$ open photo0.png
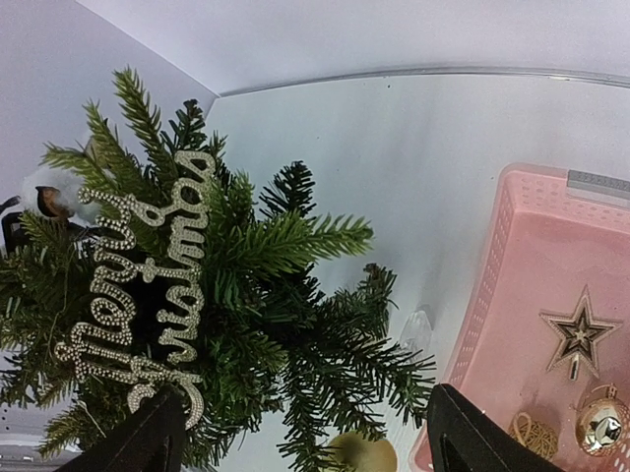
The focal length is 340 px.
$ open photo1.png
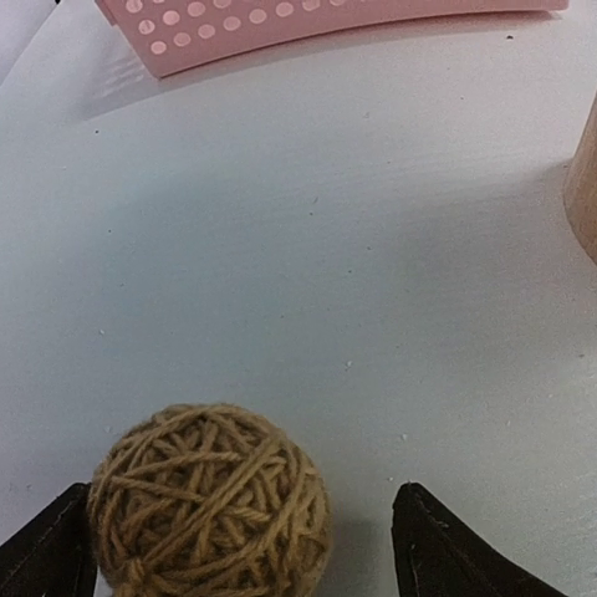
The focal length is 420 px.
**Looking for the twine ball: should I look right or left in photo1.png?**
left

